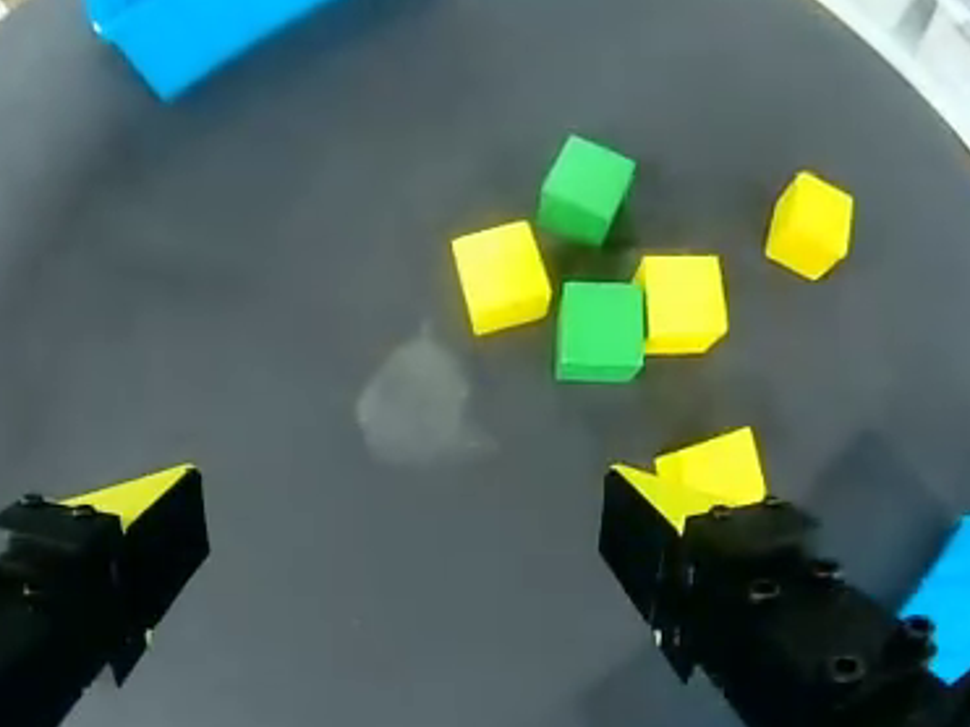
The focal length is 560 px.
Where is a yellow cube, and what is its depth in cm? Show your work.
Position in the image: (500, 268)
Edge pixels: (461, 289), (541, 266)
Size in pixels = sqrt((541 - 461)^2 + (289 - 266)^2) = 83 px
Real size: about 3.0 cm
Depth = focal length * real size / size in pixels = 560 * 3.0 / 83 = 20.2 cm
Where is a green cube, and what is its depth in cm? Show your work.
Position in the image: (589, 184)
Edge pixels: (550, 176), (618, 210)
Size in pixels = sqrt((618 - 550)^2 + (210 - 176)^2) = 76 px
Real size: about 3.0 cm
Depth = focal length * real size / size in pixels = 560 * 3.0 / 76 = 22.1 cm
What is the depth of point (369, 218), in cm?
24.7
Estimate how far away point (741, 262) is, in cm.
21.0
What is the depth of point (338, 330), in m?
0.230
